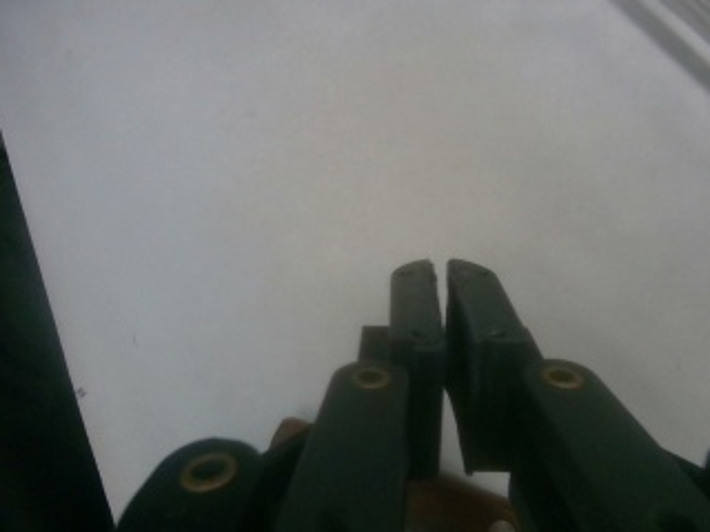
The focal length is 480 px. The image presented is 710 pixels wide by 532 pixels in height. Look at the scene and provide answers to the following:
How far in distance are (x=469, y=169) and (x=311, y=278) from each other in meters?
0.06

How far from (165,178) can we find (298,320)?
7.3 centimetres

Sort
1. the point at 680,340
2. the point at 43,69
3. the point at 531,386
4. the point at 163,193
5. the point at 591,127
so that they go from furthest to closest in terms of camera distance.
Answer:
the point at 43,69 → the point at 163,193 → the point at 591,127 → the point at 680,340 → the point at 531,386

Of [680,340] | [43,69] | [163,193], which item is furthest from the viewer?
[43,69]

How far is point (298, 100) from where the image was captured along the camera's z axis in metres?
0.17

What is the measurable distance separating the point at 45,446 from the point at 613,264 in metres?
0.19

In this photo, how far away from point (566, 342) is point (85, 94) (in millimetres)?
197

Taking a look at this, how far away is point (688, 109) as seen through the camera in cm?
14.4

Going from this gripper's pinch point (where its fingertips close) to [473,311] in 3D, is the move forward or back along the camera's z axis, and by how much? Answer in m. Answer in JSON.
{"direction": "back", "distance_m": 0.030}

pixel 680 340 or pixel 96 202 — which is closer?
pixel 680 340

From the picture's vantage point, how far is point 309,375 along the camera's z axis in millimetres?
142

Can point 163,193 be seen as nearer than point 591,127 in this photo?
No

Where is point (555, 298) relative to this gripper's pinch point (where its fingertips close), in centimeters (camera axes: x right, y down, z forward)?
(3.9, 0.3, 2.3)

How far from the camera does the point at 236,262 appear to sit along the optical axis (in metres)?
0.16

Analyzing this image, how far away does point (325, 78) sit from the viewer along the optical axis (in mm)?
176

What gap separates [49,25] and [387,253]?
7.06 inches

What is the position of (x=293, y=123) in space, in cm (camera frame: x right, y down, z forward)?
(-2.1, -5.0, 17.2)

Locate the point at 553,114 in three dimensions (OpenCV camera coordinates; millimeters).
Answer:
(65, -50, 153)

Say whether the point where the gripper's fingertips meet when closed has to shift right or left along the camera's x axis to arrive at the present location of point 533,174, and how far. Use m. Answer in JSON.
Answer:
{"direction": "right", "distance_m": 0.038}

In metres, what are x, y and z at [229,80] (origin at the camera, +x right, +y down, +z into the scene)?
(-0.046, -0.069, 0.184)

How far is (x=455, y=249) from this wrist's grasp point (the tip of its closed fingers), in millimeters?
38

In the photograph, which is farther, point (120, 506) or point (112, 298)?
point (112, 298)

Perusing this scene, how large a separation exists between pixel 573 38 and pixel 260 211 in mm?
123

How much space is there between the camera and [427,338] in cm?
7.5

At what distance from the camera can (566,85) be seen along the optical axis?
0.16 metres

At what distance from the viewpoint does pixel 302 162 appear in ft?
0.54

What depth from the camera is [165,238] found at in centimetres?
16.7
